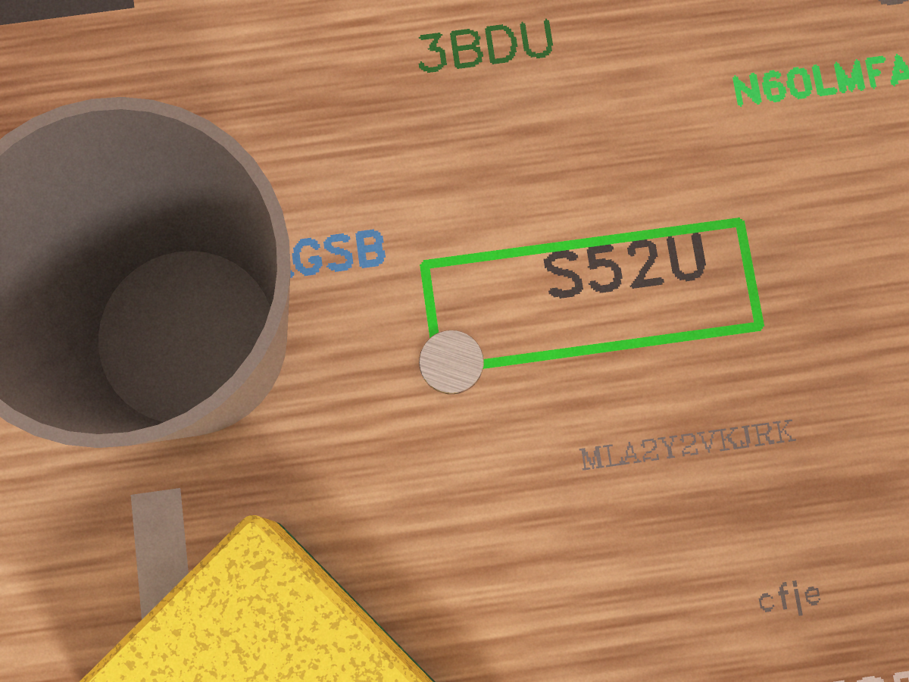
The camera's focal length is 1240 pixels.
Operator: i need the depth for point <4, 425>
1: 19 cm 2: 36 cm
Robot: 2: 36 cm
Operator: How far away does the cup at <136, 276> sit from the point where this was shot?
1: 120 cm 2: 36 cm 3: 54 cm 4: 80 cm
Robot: 2: 36 cm
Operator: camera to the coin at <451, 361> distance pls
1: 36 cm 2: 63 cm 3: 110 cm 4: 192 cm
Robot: 1: 36 cm
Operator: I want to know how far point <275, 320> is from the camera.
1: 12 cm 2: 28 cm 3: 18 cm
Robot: 2: 28 cm
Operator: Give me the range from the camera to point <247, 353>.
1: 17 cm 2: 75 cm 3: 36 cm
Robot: 3: 36 cm
